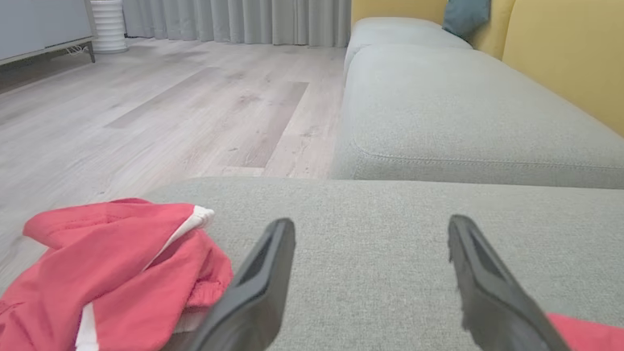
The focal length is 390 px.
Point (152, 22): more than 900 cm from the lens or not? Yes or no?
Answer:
no
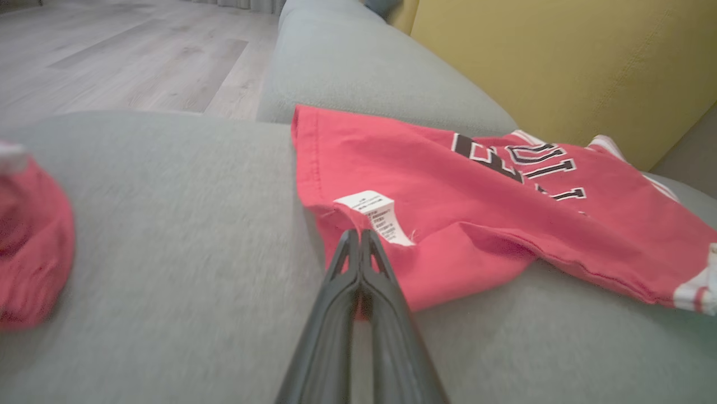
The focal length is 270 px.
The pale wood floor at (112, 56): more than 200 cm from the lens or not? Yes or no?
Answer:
no
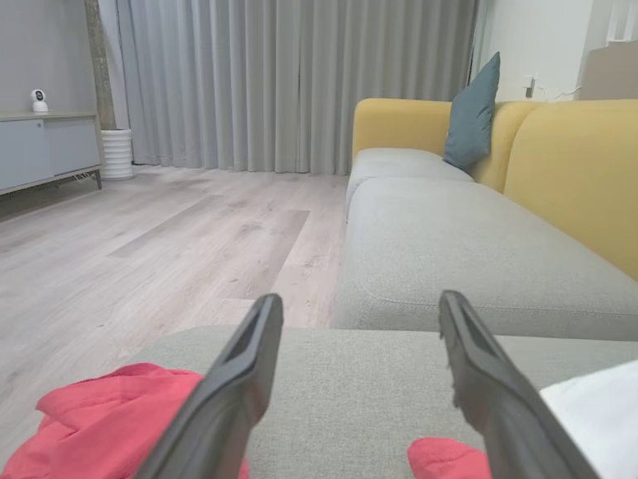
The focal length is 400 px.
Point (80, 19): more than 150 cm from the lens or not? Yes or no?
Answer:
yes
